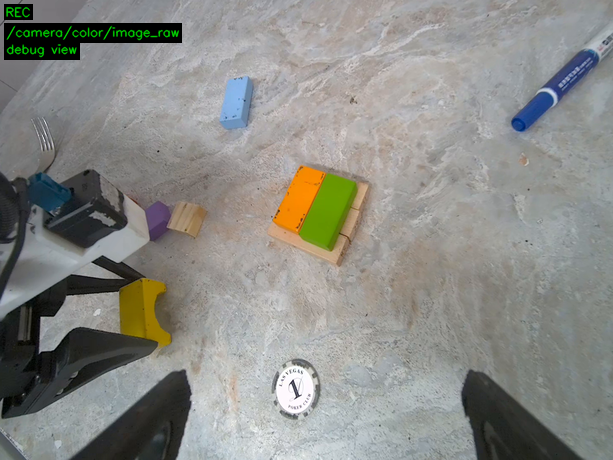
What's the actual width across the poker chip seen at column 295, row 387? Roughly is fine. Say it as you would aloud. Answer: four centimetres
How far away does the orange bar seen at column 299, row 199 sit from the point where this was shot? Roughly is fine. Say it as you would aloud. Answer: twenty-six centimetres
